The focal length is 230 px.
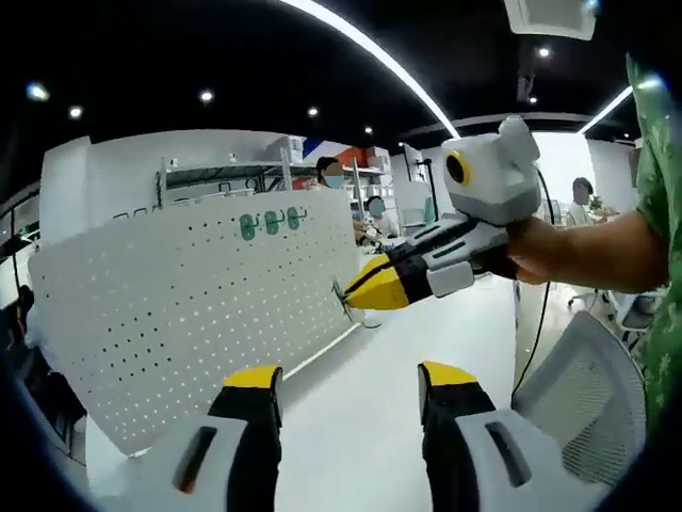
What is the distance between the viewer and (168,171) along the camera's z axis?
1.461 metres

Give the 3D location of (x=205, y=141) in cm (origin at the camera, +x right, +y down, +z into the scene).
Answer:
(-183.8, -155.6, 220.3)

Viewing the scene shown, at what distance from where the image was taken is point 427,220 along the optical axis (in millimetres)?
2092

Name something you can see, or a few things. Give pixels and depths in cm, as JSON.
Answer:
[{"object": "pegboard", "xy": [192, 320], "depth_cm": 28.2}, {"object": "hook assembly", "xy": [341, 299], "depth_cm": 17.8}]

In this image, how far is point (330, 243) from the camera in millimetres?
525

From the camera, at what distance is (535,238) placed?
0.128m

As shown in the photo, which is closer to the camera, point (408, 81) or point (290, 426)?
point (290, 426)

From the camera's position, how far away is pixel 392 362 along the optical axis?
0.435m

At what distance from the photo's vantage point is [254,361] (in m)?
0.367

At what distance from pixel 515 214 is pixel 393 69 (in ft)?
8.492

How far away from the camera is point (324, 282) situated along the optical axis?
20.21 inches

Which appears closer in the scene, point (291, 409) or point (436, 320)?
point (291, 409)

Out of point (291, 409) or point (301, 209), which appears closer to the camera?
point (291, 409)

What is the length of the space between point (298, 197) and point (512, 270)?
0.401 metres

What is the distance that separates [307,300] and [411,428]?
0.326 m

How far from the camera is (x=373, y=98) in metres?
3.008

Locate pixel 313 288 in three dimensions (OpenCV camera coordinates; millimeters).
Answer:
(-71, 60, 486)

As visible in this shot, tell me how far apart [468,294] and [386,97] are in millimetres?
3673
